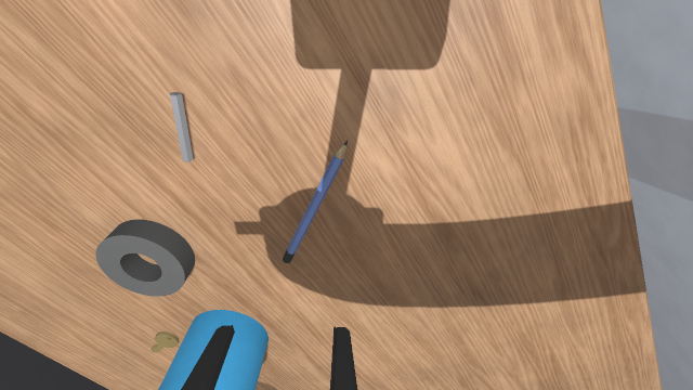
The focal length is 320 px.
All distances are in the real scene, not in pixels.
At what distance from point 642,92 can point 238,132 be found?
0.452 meters

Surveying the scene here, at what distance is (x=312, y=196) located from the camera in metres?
0.233

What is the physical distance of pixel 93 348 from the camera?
358 millimetres

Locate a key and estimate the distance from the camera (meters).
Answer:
[165, 341], 0.339 meters

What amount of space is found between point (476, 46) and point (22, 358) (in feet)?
6.567

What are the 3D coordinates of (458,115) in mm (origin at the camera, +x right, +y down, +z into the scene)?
(68, -48, 195)

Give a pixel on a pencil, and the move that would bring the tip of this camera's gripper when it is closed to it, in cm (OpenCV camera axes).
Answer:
[315,203], offset (0.2, -4.6, 10.3)

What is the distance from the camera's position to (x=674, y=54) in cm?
30.6

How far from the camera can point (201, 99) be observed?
19.7cm

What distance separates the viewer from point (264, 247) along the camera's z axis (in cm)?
26.3

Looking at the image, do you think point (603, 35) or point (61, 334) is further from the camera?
point (61, 334)

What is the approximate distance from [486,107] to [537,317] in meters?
0.217

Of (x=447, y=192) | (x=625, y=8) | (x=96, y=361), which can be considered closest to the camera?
(x=447, y=192)

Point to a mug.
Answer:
(238, 355)

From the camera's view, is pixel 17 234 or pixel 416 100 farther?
pixel 17 234

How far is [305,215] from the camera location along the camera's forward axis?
0.772 ft

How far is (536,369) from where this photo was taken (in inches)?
13.54

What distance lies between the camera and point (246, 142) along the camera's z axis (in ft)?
0.693

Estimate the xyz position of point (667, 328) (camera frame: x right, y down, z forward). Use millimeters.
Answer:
(611, 255, 611)

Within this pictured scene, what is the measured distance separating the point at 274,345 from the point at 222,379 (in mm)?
82
